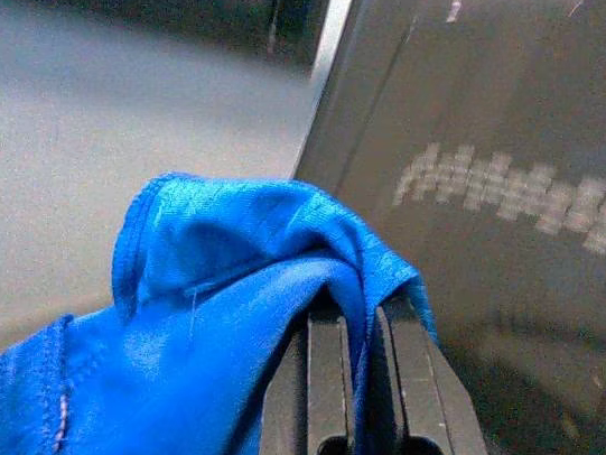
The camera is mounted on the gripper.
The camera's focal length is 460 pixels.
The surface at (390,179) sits 0.279 m from the camera.
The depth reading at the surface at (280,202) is 0.103 m.
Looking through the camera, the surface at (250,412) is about 0.083 m away.
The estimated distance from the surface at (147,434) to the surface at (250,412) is 0.030 m.
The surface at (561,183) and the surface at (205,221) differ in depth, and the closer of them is the surface at (205,221).
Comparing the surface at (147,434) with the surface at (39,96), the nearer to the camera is the surface at (147,434).
